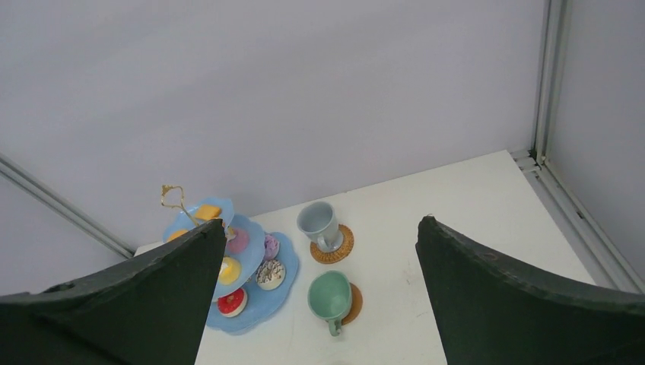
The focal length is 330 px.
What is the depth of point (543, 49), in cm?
59.6
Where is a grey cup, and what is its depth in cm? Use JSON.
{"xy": [316, 217], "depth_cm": 72.8}
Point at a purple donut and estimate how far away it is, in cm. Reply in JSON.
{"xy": [271, 243], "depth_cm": 78.4}
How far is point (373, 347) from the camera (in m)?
0.577
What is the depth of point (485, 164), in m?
0.758
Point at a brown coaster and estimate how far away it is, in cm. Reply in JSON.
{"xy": [357, 296], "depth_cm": 65.1}
